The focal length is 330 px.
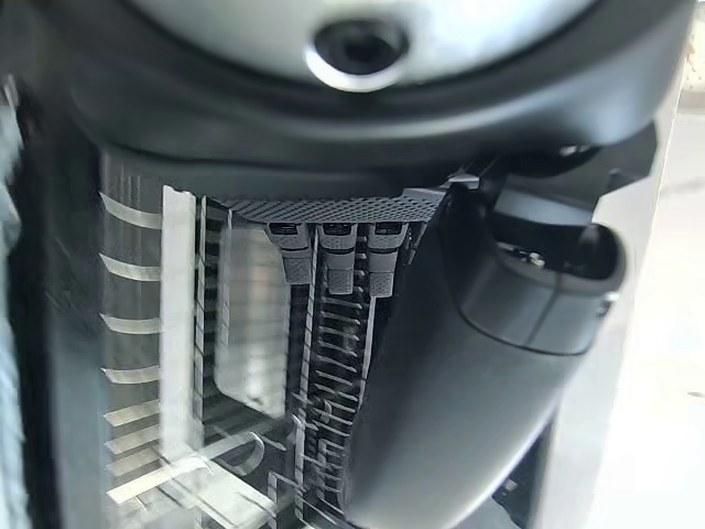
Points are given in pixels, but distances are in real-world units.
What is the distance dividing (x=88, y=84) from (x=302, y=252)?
104 millimetres

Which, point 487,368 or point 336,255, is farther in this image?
point 336,255

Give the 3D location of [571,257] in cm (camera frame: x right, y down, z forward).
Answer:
(3.3, -0.3, 5.5)

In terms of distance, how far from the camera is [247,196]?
7.0 cm

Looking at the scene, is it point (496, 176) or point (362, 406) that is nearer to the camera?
point (496, 176)

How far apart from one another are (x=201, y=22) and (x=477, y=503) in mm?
104

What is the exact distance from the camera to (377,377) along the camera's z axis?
7.7 cm

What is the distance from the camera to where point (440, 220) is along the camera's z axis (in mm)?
62

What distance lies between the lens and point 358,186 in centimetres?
6.5

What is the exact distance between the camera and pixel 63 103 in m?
0.095

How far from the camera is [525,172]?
0.183 feet

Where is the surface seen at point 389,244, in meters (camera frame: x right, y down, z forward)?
(0.009, -0.015, 0.145)

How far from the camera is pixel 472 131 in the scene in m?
0.052

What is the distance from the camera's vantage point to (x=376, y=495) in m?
0.080

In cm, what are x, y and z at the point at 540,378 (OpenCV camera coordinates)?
(3.1, 1.8, 6.2)

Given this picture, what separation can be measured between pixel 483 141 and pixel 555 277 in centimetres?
2.5

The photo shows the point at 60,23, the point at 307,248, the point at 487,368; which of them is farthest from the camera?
the point at 307,248

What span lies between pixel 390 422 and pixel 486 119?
62 mm

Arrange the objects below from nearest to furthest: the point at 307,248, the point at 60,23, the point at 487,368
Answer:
the point at 60,23, the point at 487,368, the point at 307,248

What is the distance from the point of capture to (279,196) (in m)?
0.069

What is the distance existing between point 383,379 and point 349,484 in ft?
0.109

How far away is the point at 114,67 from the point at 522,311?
0.072 m

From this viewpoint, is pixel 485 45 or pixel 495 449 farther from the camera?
pixel 495 449
